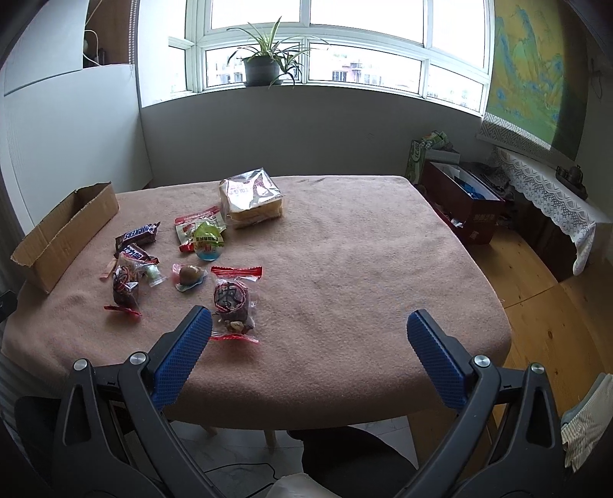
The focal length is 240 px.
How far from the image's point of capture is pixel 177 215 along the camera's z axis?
364 mm

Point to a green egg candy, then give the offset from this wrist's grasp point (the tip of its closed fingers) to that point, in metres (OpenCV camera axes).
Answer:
(207, 241), offset (-0.128, -0.037, 0.149)

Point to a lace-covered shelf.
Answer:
(544, 195)

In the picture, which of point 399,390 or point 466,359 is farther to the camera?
point 399,390

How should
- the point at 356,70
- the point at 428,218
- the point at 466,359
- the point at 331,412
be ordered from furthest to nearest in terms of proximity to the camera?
the point at 356,70 → the point at 428,218 → the point at 331,412 → the point at 466,359

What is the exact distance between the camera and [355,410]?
0.527 feet

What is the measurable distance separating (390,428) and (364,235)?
0.745 m

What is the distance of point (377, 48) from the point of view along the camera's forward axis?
3.824 feet

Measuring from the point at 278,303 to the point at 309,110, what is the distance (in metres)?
0.775

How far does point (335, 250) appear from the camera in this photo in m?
0.300

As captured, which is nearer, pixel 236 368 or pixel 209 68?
pixel 236 368

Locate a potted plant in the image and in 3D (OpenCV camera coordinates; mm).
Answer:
[264,65], at (-153, -628, 658)

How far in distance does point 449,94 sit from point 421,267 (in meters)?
1.961

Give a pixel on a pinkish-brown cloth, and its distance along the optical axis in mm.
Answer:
(345,260), 283 mm

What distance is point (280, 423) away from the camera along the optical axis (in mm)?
159

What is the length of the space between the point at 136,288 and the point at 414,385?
30.4cm

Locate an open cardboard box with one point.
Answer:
(61, 234)

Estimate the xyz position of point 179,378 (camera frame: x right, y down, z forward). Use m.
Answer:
(-0.049, 0.052, 0.069)

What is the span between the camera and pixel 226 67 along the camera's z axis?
47.63 inches

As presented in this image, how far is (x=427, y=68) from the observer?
1.238 metres

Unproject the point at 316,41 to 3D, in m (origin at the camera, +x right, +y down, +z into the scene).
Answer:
(0.055, -1.313, 1.130)

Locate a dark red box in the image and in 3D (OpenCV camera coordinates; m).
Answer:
(463,199), at (0.496, -0.136, 0.624)

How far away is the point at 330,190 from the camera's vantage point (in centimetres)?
43.7
